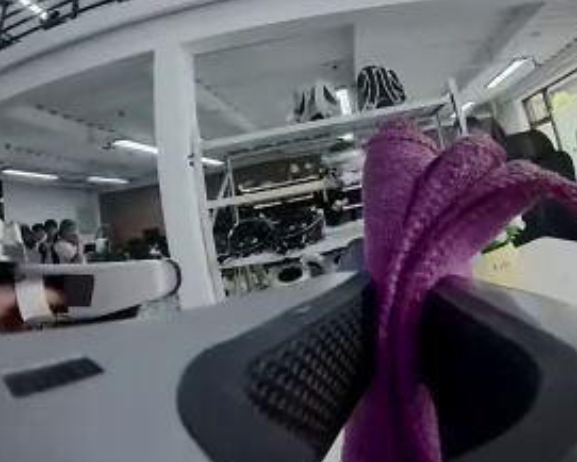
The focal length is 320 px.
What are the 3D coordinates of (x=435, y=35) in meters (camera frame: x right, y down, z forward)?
(1.494, -2.049, 2.728)

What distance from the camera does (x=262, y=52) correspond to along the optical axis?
3014 millimetres

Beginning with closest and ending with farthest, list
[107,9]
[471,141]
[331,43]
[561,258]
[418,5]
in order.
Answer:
[471,141] → [561,258] → [418,5] → [107,9] → [331,43]

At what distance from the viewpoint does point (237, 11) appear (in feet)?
6.818

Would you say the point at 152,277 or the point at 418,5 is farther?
the point at 418,5

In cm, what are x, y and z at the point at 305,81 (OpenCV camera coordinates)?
(14.2, -187.2, 388.3)

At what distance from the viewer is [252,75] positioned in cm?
357.1

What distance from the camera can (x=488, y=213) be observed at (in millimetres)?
88

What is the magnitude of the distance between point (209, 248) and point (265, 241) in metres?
0.384

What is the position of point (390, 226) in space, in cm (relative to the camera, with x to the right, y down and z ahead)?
(3.1, 0.0, 10.0)

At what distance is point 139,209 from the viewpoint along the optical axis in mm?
6060

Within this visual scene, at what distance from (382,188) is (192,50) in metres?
2.720

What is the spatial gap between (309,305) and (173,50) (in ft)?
8.780

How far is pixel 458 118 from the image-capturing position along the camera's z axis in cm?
190.4

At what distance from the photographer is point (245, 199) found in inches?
91.83

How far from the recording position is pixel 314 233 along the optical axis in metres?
2.306

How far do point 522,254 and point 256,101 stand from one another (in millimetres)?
4293

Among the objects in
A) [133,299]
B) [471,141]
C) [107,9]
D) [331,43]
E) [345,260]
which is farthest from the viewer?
[331,43]

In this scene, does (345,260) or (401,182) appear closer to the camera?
(401,182)

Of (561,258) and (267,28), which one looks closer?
(561,258)

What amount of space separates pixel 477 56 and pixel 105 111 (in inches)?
199.27

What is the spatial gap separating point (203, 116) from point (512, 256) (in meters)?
4.272

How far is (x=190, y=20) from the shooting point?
85.43 inches
